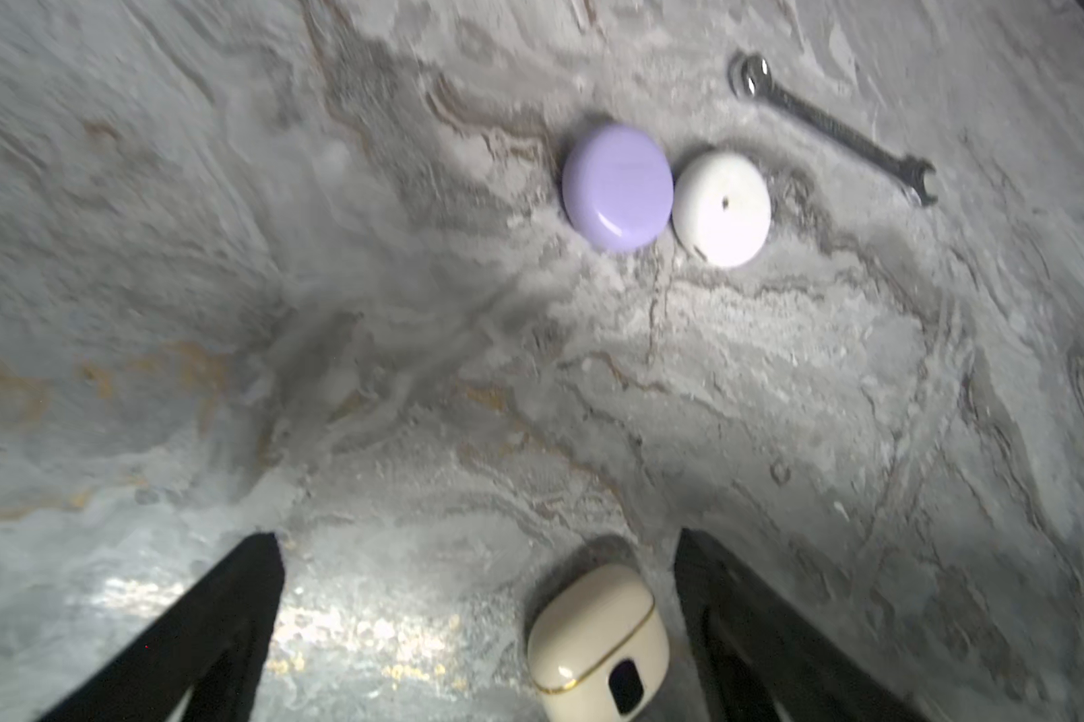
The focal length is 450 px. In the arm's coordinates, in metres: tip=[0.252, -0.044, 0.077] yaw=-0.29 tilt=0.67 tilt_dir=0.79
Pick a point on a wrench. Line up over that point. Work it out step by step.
Wrench: at (827, 128)
Where the gripper would land: (407, 480)
Gap right in the image ~ 0.241 m
Gap up in the image ~ 0.161 m
Image right, in the arm's axes = (cos(yaw), sin(yaw)) = (cos(-0.29), sin(-0.29)) = (0.958, -0.286)
Image up, in the arm's axes = (-sin(yaw), cos(yaw)) = (0.286, 0.958)
Move = gap right * image right + gap up * image up = 0.241 * (0.958, -0.286) + 0.161 * (0.286, 0.958) = (0.277, 0.085) m
New position = tip + move = (0.252, -0.044) + (0.277, 0.085) = (0.529, 0.041) m
Length of the move = sqrt(0.277**2 + 0.085**2) = 0.290 m
Lined up before the move (within 0.02 m)? 0.290 >= 0.02, so no
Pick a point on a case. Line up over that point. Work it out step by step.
Case: at (599, 639)
Where the gripper would land: (407, 480)
Gap right in the image ~ 0.066 m
Gap up in the image ~ -0.053 m
Image right, in the arm's axes = (cos(yaw), sin(yaw)) = (cos(-0.29), sin(-0.29)) = (0.958, -0.286)
Image up, in the arm's axes = (-sin(yaw), cos(yaw)) = (0.286, 0.958)
Move = gap right * image right + gap up * image up = 0.066 * (0.958, -0.286) + (-0.053) * (0.286, 0.958) = (0.048, -0.070) m
New position = tip + move = (0.252, -0.044) + (0.048, -0.070) = (0.300, -0.114) m
Length of the move = sqrt(0.048**2 + (-0.070)**2) = 0.085 m
Lined up before the move (within 0.02 m)? 0.085 >= 0.02, so no
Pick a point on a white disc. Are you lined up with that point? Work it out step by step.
White disc: at (722, 209)
Where the gripper would land: (407, 480)
Gap right in the image ~ 0.134 m
Gap up in the image ~ 0.100 m
Image right, in the arm's axes = (cos(yaw), sin(yaw)) = (cos(-0.29), sin(-0.29)) = (0.958, -0.286)
Image up, in the arm's axes = (-sin(yaw), cos(yaw)) = (0.286, 0.958)
Move = gap right * image right + gap up * image up = 0.134 * (0.958, -0.286) + 0.100 * (0.286, 0.958) = (0.157, 0.057) m
New position = tip + move = (0.252, -0.044) + (0.157, 0.057) = (0.409, 0.013) m
Length of the move = sqrt(0.157**2 + 0.057**2) = 0.167 m
Lined up (within 0.02 m)? 0.167 >= 0.02, so no
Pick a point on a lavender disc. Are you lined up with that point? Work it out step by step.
Lavender disc: at (617, 187)
Where the gripper would land: (407, 480)
Gap right in the image ~ 0.080 m
Gap up in the image ~ 0.103 m
Image right, in the arm's axes = (cos(yaw), sin(yaw)) = (cos(-0.29), sin(-0.29)) = (0.958, -0.286)
Image up, in the arm's axes = (-sin(yaw), cos(yaw)) = (0.286, 0.958)
Move = gap right * image right + gap up * image up = 0.080 * (0.958, -0.286) + 0.103 * (0.286, 0.958) = (0.106, 0.076) m
New position = tip + move = (0.252, -0.044) + (0.106, 0.076) = (0.358, 0.032) m
Length of the move = sqrt(0.106**2 + 0.076**2) = 0.130 m
Lined up (within 0.02 m)? 0.130 >= 0.02, so no
